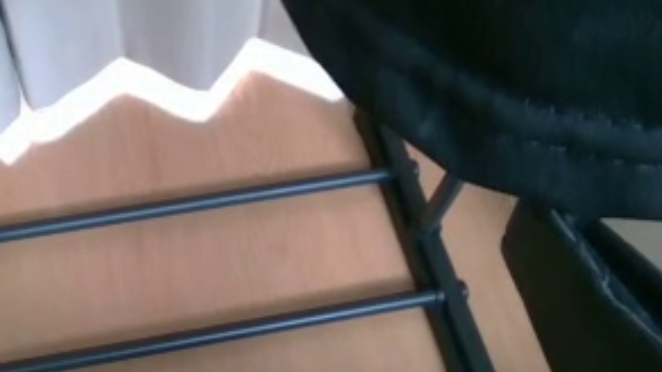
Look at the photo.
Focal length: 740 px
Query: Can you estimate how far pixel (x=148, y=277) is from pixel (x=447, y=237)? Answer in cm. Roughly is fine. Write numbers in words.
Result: Thirty-six centimetres.
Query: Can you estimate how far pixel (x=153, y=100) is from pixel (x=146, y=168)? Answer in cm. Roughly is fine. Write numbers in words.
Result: Eleven centimetres.
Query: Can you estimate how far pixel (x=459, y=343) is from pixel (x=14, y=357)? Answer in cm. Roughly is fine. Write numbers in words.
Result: Forty-seven centimetres.
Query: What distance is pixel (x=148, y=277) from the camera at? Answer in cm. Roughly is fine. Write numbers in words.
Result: Eighty-one centimetres.
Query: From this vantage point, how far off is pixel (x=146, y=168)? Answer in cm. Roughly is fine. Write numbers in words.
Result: Ninety centimetres.
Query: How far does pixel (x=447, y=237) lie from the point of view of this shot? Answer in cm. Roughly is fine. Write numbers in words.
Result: Ninety-one centimetres.
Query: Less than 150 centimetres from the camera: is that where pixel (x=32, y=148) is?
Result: Yes.
